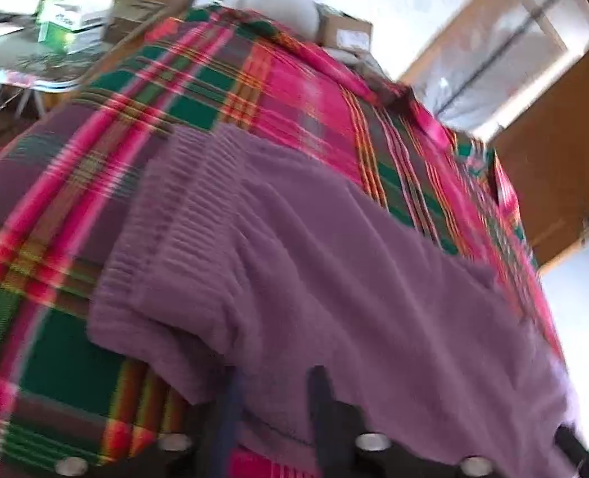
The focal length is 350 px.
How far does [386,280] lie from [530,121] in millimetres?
2077

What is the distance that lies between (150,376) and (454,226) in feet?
1.28

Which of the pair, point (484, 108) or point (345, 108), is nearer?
point (345, 108)

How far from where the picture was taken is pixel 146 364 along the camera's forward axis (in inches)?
4.73

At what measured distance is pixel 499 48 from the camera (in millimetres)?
1478

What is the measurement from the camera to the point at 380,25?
127.1cm

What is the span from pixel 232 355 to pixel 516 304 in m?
0.44

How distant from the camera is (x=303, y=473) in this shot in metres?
0.12

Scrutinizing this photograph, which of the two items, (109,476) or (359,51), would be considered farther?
(359,51)

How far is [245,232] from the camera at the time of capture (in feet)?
0.52

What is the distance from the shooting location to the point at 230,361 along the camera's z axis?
120mm

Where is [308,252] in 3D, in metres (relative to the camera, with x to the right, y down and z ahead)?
(0.007, 0.007, 0.175)

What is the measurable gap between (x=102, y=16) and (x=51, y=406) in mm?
586

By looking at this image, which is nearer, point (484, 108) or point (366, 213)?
point (366, 213)

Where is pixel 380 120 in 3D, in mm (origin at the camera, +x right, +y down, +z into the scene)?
(130, -181, 490)

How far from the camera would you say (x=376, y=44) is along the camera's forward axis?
1336mm

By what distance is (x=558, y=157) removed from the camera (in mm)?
1320

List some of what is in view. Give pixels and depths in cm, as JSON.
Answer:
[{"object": "small table", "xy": [15, 71], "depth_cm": 32.4}, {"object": "purple knit sweater", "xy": [335, 256], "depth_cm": 18.5}]
